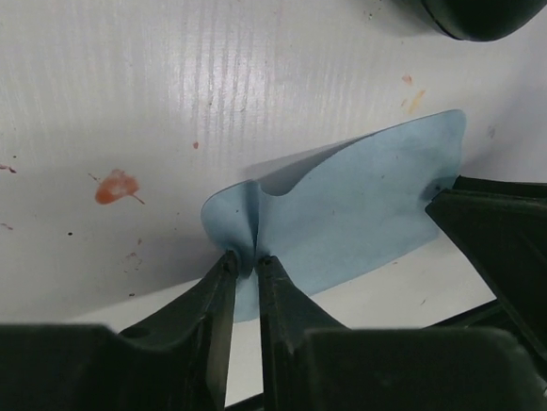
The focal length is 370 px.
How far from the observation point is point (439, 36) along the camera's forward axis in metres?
0.137

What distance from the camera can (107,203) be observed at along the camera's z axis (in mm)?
114

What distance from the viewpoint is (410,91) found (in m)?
0.145

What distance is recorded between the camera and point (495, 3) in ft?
0.329

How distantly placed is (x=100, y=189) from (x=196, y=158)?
0.101 ft

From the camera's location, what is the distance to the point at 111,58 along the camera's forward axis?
94 mm

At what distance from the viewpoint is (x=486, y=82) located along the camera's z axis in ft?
0.531

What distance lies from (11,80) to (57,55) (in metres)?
0.012

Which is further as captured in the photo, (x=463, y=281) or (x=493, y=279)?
(x=463, y=281)

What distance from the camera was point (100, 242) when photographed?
11.9 centimetres

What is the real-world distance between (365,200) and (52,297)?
5.05 inches

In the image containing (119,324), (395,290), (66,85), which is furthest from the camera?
(395,290)

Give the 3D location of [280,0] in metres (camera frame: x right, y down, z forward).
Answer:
(0.002, -0.058, 0.105)

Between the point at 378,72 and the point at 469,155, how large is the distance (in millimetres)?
82

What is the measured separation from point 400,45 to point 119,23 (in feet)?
0.305

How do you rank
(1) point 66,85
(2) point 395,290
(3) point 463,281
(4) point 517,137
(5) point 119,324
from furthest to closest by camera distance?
(3) point 463,281 > (2) point 395,290 > (4) point 517,137 > (5) point 119,324 > (1) point 66,85

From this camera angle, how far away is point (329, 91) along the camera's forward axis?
0.422 ft

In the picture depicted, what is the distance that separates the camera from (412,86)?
144 mm

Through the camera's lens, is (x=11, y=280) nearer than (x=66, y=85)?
No

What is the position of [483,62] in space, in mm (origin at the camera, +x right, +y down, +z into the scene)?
(87, -59, 155)

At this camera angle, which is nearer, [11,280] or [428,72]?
[11,280]

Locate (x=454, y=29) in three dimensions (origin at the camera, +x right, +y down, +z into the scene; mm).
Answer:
(52, -50, 107)

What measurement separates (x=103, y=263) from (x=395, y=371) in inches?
4.56
